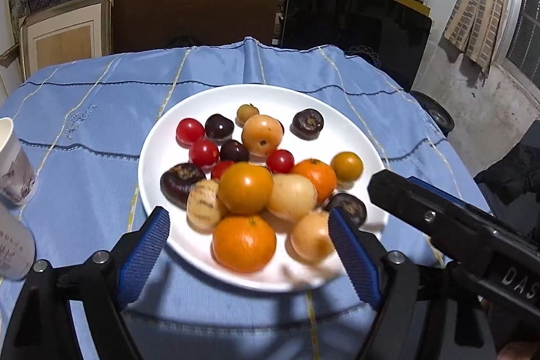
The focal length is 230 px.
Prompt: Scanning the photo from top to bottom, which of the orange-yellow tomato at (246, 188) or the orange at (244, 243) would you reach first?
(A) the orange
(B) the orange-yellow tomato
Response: B

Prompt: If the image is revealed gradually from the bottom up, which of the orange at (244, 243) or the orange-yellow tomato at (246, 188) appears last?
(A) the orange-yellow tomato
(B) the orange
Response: A

